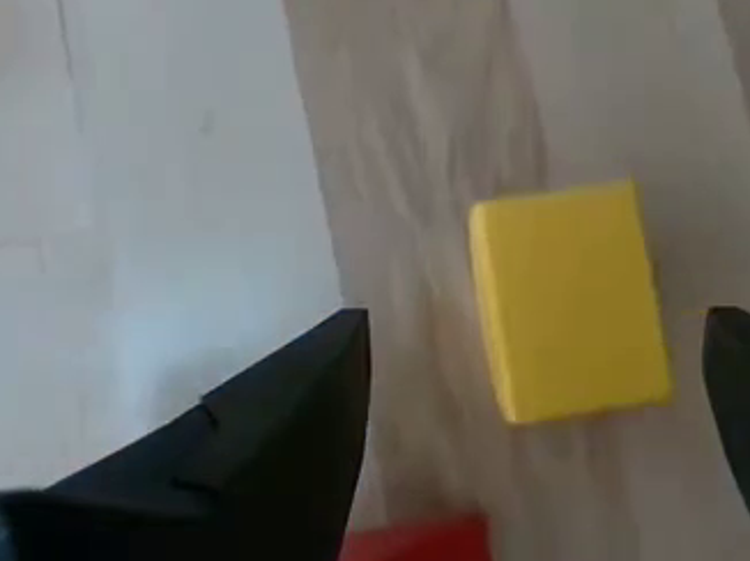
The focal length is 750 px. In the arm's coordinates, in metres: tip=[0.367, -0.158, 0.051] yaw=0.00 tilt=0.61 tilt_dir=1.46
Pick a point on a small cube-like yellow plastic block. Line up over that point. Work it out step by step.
Small cube-like yellow plastic block: at (569, 300)
Where the gripper would land: (519, 355)
Offset right in the picture: about 0.009 m
Offset up in the picture: about 0.010 m
Picture right, in the arm's axes = (cos(yaw), sin(yaw)) = (cos(0.00), sin(0.00)) = (1.000, 0.000)
Picture up, in the arm's axes = (-sin(yaw), cos(yaw)) = (0.000, 1.000)
Move = offset right * picture right + offset up * picture up = 0.009 * (1.000, 0.000) + 0.010 * (0.000, 1.000) = (0.009, 0.010) m
Target = tip + move = (0.367, -0.158) + (0.009, 0.010) = (0.376, -0.148) m
Length of the move = sqrt(0.009^2 + 0.010^2) = 0.013 m
Lined up already (within 0.02 m)? 0.013 < 0.02, so yes
